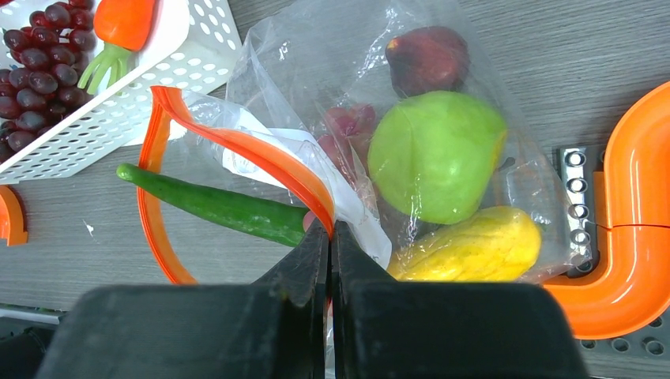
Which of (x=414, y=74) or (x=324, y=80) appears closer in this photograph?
(x=414, y=74)

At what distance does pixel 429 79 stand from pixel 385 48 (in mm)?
43

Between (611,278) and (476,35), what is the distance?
171 mm

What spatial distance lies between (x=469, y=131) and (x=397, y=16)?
4.63 inches

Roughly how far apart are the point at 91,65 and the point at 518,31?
35.5 centimetres

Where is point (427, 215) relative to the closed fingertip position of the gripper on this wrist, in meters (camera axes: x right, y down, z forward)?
(0.055, -0.003, 0.047)

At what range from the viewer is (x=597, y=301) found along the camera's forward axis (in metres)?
0.19

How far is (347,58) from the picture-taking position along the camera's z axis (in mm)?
264

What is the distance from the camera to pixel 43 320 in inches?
16.42

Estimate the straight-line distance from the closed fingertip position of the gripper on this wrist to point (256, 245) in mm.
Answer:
173

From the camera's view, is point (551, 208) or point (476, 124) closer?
point (476, 124)

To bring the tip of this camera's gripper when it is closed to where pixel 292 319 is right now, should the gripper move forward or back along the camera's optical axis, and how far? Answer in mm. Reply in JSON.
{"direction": "back", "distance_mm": 106}

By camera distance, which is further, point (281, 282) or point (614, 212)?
point (614, 212)

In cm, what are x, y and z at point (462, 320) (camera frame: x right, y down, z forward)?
(1.2, 1.2, 3.3)

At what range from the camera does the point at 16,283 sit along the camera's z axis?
17.36 inches

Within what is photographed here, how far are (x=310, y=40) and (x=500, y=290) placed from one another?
0.27 meters

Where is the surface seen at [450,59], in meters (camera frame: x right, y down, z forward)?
(0.077, -0.089, 0.231)

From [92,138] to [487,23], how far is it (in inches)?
13.29

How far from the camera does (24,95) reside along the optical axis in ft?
1.02

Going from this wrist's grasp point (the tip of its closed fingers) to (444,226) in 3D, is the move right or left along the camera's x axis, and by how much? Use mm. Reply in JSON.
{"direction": "right", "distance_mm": 66}

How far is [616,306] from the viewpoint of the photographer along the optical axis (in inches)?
7.47

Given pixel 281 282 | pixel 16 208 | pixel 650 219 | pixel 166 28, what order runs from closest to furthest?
pixel 281 282, pixel 650 219, pixel 166 28, pixel 16 208

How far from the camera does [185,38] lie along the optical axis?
0.21 meters

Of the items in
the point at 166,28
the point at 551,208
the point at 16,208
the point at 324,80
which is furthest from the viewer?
the point at 16,208

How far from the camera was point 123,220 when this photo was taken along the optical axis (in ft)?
1.19

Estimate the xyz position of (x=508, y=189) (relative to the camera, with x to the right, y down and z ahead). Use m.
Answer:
(0.109, -0.001, 0.216)

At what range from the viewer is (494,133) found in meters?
0.19
